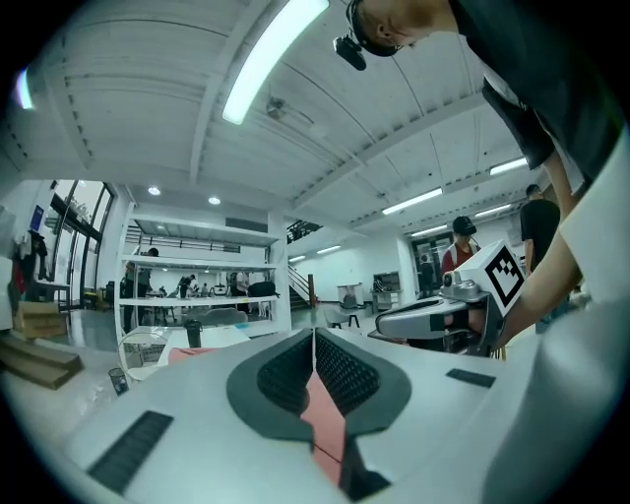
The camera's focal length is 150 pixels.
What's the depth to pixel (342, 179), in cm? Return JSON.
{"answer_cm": 226.4}
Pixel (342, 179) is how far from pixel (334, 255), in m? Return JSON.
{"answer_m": 3.661}
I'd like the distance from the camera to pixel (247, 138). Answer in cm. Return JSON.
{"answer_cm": 153.2}
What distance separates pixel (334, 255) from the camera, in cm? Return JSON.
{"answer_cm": 568.8}
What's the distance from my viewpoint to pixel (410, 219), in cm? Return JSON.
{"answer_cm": 441.3}
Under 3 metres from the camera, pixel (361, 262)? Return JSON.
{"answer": false}
